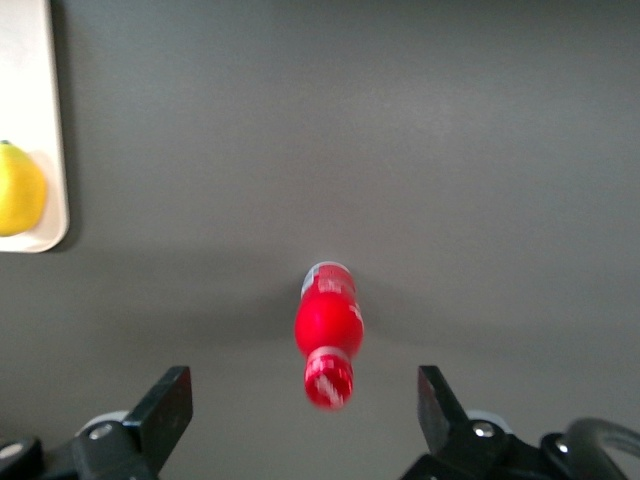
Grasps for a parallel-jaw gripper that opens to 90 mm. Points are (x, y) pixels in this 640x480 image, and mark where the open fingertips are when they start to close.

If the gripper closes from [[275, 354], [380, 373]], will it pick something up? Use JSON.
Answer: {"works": true}

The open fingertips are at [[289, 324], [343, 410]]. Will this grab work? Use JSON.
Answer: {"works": true}

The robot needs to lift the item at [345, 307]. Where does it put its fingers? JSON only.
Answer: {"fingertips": [[280, 347], [378, 357]]}

